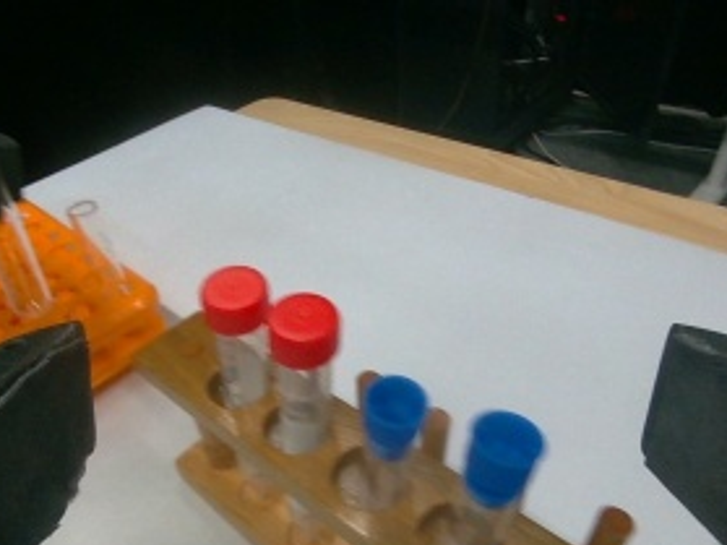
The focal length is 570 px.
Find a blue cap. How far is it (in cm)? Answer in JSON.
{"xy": [506, 439], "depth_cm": 12.9}
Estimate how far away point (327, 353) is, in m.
0.154
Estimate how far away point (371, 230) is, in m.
0.425
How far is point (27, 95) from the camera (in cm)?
103.4
